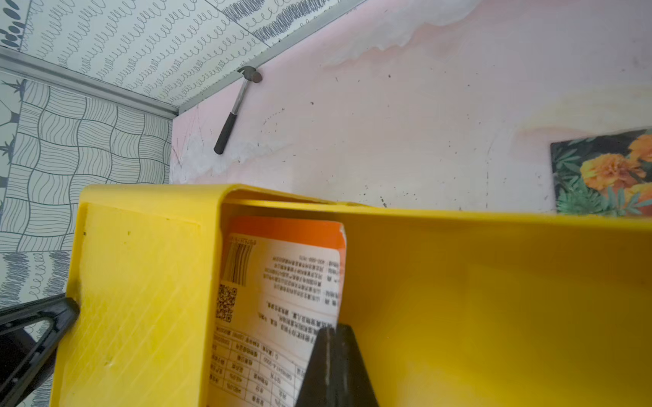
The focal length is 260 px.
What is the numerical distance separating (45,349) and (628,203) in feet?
1.374

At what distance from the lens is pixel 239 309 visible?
0.113 meters

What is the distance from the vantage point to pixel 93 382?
157 mm

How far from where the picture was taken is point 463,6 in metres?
0.257

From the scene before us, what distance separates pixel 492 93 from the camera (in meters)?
0.235

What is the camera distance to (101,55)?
496mm

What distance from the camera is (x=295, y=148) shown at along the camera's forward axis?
1.280ft

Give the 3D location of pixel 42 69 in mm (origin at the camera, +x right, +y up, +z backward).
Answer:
(-563, 248, -515)

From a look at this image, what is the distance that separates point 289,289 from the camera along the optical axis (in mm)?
103

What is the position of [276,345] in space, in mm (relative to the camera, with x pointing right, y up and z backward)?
(-19, -51, -102)

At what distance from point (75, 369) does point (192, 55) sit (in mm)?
499

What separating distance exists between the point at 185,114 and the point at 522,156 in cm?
67.9

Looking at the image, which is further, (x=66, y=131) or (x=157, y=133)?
(x=157, y=133)

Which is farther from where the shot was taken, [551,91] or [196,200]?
[551,91]

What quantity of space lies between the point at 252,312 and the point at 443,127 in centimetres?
24.3

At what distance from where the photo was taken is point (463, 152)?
0.247m

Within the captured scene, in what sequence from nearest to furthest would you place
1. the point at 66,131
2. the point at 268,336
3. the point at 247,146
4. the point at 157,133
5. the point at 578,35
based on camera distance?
the point at 268,336 → the point at 578,35 → the point at 247,146 → the point at 66,131 → the point at 157,133

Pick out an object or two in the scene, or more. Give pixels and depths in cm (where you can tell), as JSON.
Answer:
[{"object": "pulled-out top drawer", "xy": [525, 287]}, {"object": "seed bag", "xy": [279, 306], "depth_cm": 10.4}]
